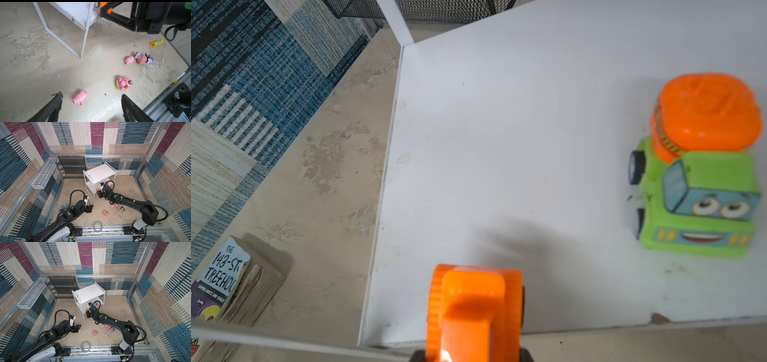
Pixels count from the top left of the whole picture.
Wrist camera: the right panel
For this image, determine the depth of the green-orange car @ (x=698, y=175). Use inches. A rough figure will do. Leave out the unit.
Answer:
3
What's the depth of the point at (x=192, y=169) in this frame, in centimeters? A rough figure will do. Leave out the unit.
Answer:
46
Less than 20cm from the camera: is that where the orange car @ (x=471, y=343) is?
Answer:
yes
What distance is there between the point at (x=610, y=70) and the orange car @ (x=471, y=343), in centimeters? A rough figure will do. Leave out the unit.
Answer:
14
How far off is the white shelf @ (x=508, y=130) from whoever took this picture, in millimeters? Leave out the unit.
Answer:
156
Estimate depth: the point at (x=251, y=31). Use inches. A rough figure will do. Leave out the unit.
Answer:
19
